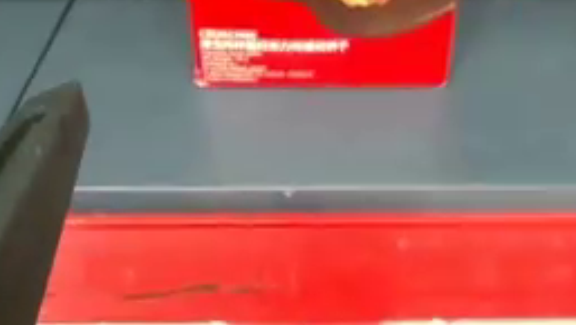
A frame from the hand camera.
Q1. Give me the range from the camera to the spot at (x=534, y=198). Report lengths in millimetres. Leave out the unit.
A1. 251

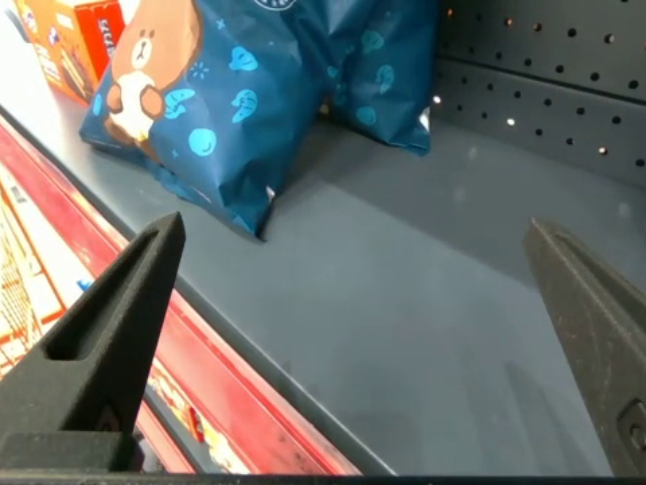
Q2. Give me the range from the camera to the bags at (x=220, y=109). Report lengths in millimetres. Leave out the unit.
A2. 274

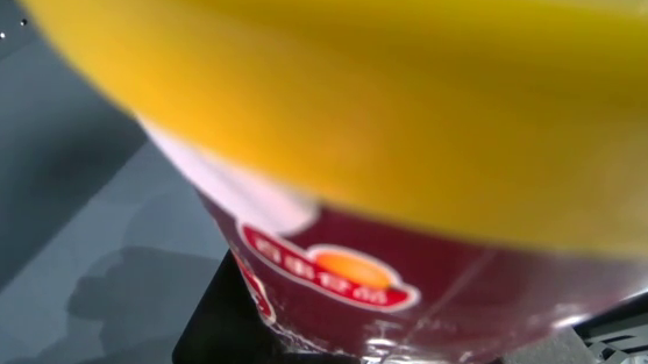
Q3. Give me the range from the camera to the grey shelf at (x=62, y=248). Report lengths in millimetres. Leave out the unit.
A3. 255

